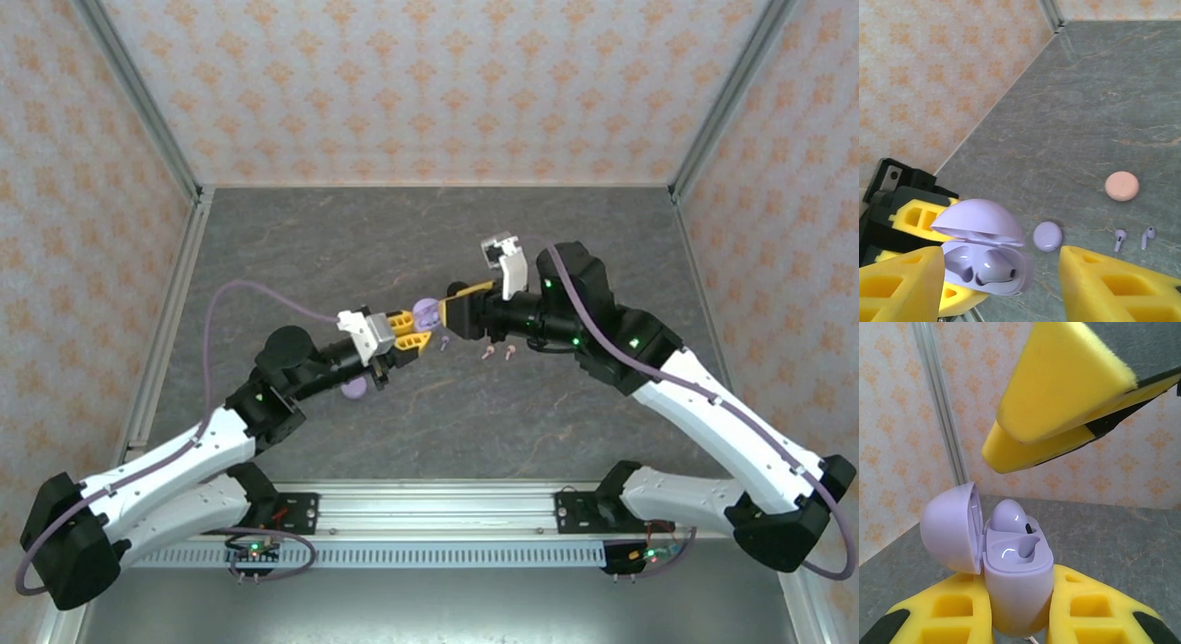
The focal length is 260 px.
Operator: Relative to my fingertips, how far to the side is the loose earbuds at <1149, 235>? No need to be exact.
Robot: Right 21 centimeters.
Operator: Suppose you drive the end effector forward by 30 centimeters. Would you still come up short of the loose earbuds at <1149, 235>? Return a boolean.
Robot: False
